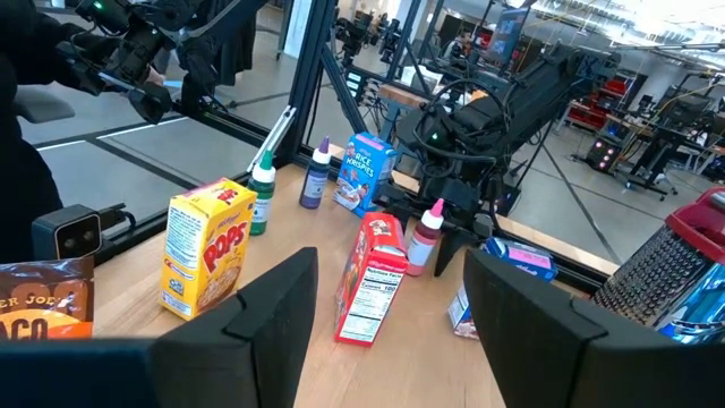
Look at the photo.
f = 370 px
farther from lens, pixel (307, 204) or pixel (130, 198)	pixel (130, 198)
lens-to-pixel (700, 111) distance (millimetres)	4389
range to pixel (693, 230) (millimetres)	469
camera depth of pixel (49, 160) (millimetres)	1862
camera depth of pixel (653, 324) (millimetres)	488
pixel (358, 183) camera distance (millimetres)	618
